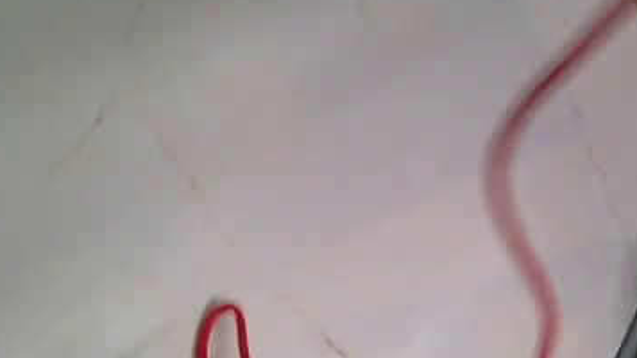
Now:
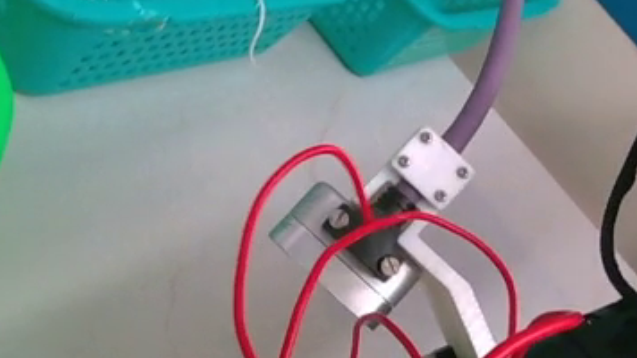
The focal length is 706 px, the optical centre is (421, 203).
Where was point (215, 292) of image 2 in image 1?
[207, 4]
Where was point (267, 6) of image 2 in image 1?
out of view
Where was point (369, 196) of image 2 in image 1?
moved
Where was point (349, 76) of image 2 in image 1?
out of view
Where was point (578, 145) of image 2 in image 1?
out of view
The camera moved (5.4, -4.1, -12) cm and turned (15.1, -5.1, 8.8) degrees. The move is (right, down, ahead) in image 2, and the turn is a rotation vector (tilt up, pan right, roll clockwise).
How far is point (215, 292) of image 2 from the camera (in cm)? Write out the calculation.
In image 1: (207, 4)
Lens distortion: small
Corrected for the turn = (207, 4) rotated by (-15.1, 5.1, -8.8) degrees = (267, 225)
Disparity in y = 225 − 292 = -67 px
Pixels from centre = 225 − 203 = 22 px
Depth = (focal length × move down − pixels from centre × move ahead) / disparity = (706 × (-4.1) − 22 × (-12)) / (-67) = (-2894.6 − (-264)) / (-67) = -2630.6 / (-67) = 39.3 cm
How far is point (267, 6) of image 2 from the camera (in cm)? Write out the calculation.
In image 1: out of view, so can't triangulate
Depth by eye ≈ 38.3 cm
